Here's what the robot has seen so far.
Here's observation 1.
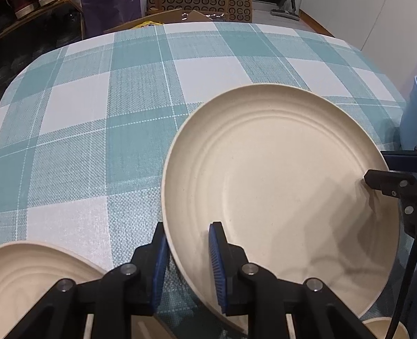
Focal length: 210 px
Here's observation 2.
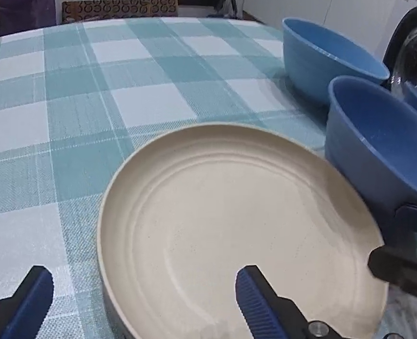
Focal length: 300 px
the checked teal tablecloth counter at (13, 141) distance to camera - 0.232 m
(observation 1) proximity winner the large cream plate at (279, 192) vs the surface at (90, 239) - the surface at (90, 239)
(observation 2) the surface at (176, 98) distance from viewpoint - 0.328 m
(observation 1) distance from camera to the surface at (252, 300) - 0.066 m
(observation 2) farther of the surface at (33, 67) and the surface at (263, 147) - the surface at (33, 67)
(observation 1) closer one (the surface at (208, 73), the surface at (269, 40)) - the surface at (208, 73)
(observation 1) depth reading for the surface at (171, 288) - 0.118 m
